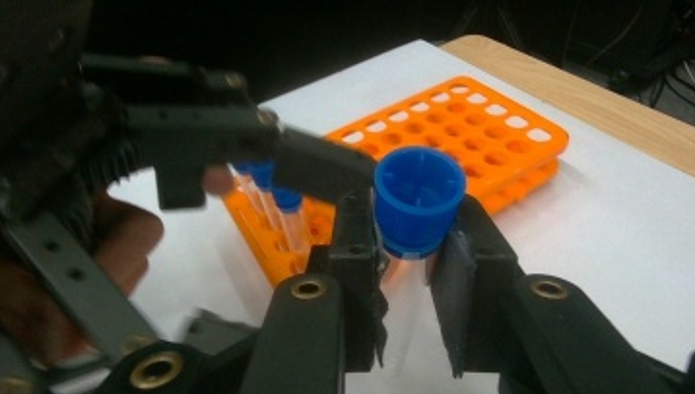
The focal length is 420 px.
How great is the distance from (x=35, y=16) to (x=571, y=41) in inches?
61.91

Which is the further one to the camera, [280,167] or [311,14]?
[311,14]

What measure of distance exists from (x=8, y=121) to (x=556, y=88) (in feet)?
1.632

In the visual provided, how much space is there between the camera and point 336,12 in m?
1.184

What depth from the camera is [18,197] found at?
11.4 cm

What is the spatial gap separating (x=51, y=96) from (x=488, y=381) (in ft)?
0.804

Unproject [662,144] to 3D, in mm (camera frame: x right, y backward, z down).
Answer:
(300, -388, -50)

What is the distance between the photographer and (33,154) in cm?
12.3

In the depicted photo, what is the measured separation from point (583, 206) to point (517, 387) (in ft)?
0.970

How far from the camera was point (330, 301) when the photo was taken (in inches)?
2.68

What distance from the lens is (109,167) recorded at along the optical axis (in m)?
0.141

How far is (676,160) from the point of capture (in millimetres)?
371

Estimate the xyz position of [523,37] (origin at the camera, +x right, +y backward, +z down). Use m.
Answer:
(0.613, -1.447, -0.555)

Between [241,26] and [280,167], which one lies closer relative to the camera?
[280,167]

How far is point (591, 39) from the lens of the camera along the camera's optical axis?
133.5 centimetres

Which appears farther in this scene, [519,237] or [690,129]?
[690,129]

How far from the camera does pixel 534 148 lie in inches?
12.00

